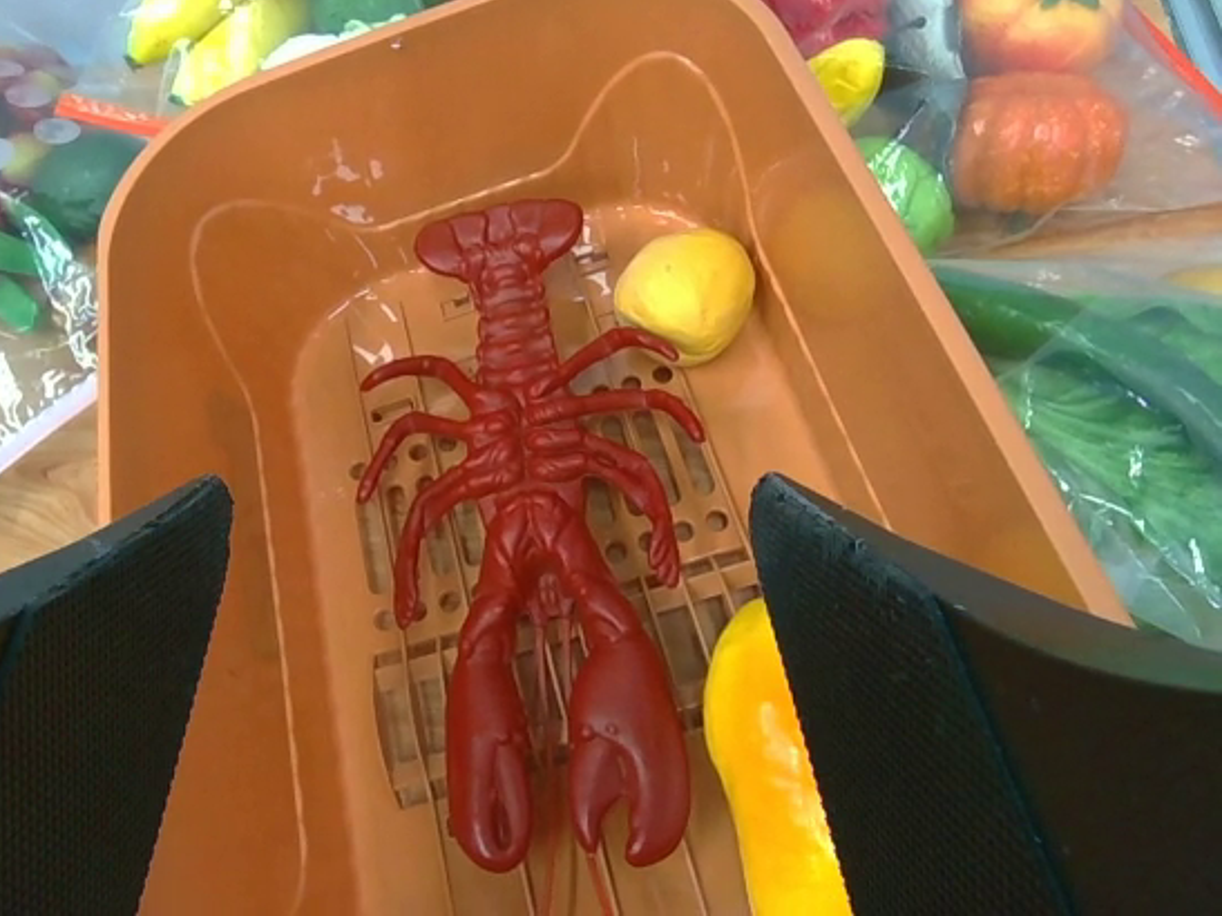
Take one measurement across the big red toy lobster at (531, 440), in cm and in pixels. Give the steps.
True size ≈ 27.7 cm
Edges: (516, 864), (540, 201)
Size in the image = √((540 - 516)² + (864 - 201)²) = 663 px
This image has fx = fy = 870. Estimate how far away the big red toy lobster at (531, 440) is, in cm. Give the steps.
Distance = focal length × true size / size in the image = 870 × 27.7 / 663 = 36.3 cm
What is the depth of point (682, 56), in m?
0.360
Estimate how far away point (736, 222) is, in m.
0.397
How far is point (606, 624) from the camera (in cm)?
34.4
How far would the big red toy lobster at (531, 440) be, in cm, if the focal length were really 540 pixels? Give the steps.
Distance = focal length × true size / size in the image = 540 × 27.7 / 663 = 22.6 cm
